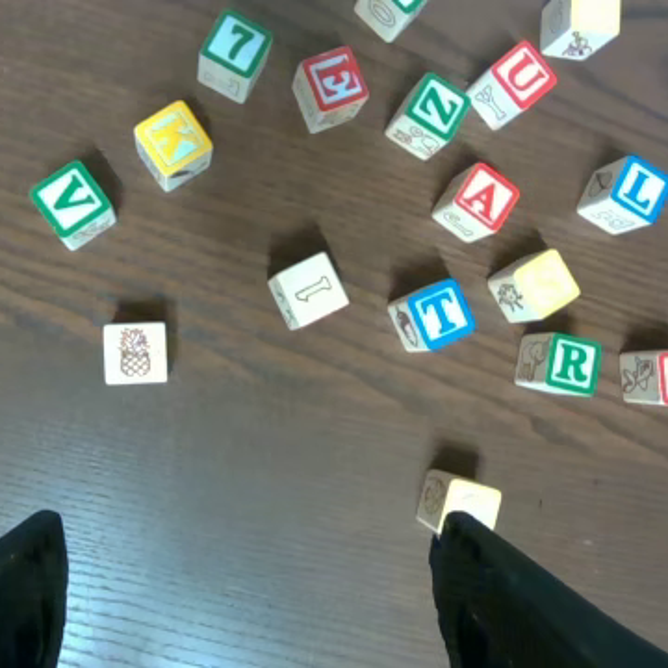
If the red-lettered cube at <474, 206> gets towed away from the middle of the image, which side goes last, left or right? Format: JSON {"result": "left"}
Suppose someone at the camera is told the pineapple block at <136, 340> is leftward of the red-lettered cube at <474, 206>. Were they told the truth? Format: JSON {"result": "yes"}
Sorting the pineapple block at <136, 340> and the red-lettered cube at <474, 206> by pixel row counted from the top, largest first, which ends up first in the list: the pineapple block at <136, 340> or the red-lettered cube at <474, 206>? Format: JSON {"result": "the pineapple block"}
